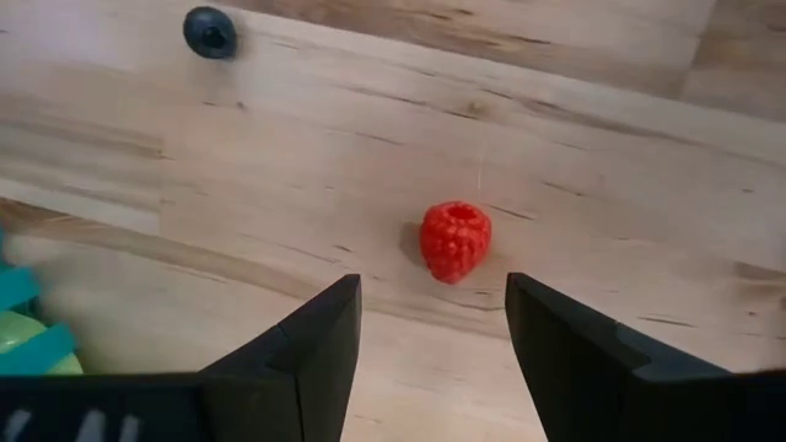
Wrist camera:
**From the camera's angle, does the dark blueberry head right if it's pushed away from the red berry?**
no

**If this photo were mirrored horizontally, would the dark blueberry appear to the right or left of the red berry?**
right

